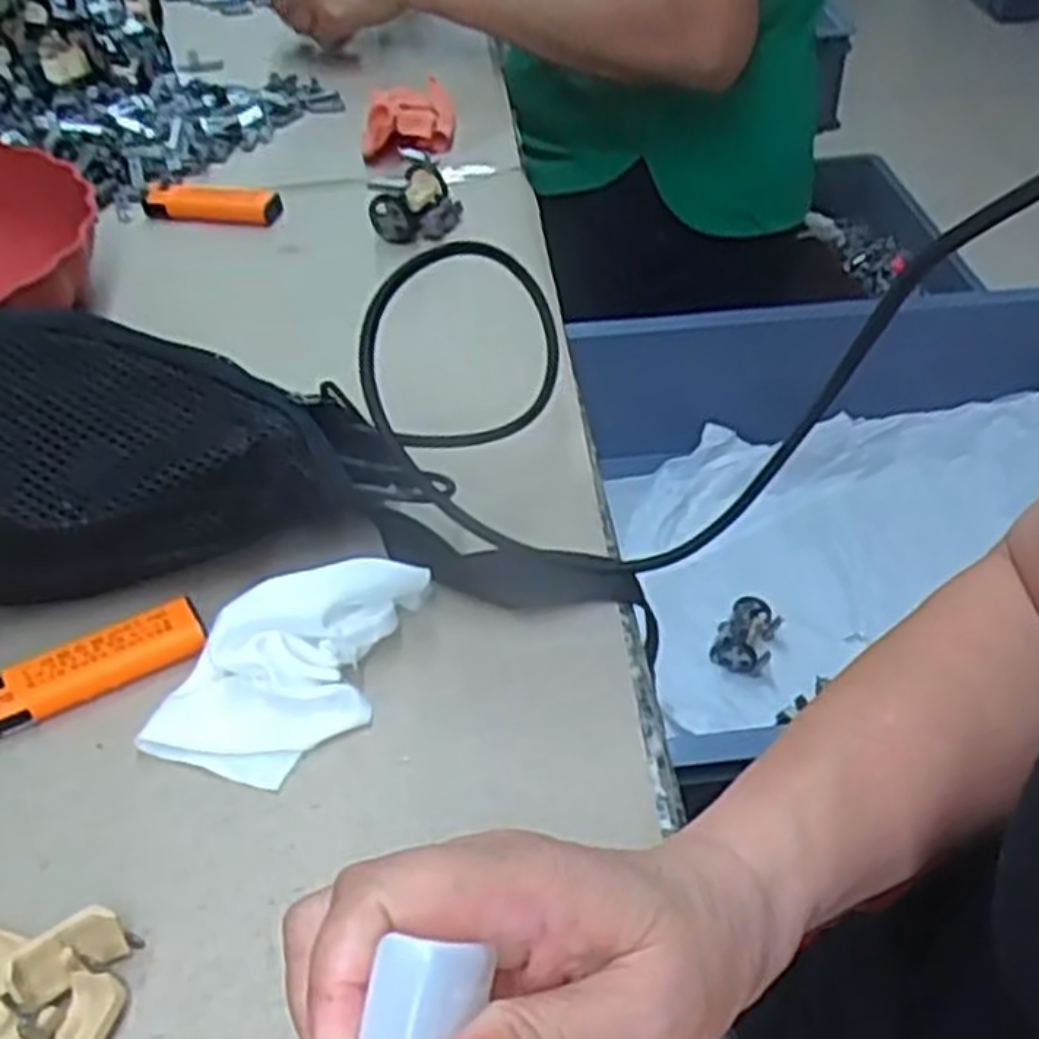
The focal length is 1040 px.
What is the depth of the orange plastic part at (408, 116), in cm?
70.3
